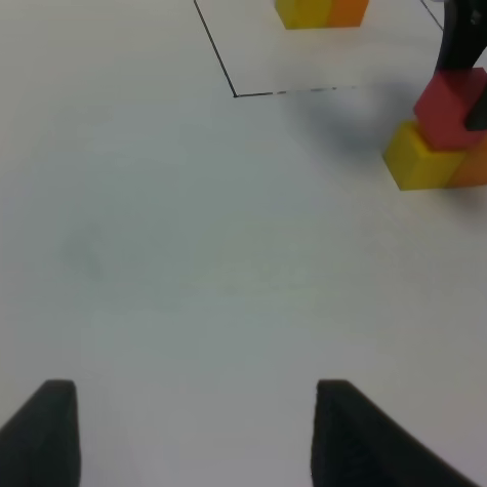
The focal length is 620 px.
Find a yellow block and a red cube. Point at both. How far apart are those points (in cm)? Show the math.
Yellow block: at (417, 168), depth ~ 46.8 cm
Red cube: at (442, 108), depth ~ 43.5 cm
Difference in the image plane ~ 3.8 cm
Depth difference = 46.8 - 43.5 = 3.3 cm
Straight-line distance = sqrt(difference in the image plane**2 + depth difference**2) = sqrt(3.8**2 + 3.3**2) = 5.0 cm
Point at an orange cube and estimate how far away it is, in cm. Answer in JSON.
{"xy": [485, 158], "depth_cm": 46.5}
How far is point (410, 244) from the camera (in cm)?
45.2
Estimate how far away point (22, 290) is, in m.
0.412
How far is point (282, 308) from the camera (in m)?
0.415
